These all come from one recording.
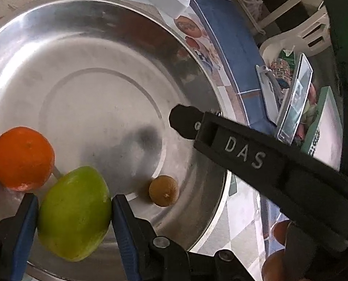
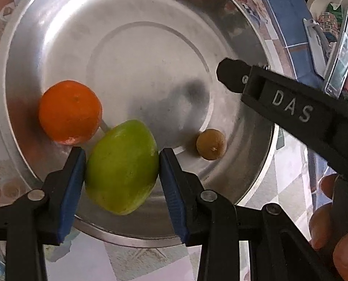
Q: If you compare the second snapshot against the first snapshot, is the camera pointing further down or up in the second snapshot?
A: down
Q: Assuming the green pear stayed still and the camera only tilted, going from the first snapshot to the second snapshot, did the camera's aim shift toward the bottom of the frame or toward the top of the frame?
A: toward the bottom of the frame
